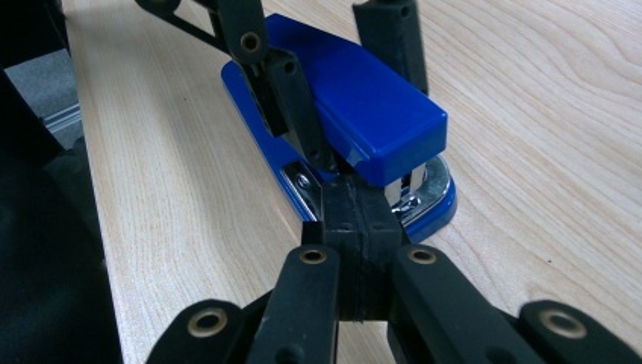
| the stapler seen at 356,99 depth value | 8.3 centimeters |
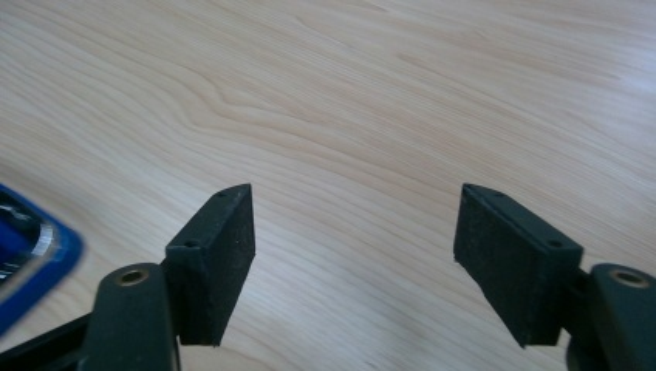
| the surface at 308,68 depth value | 23.2 centimeters |
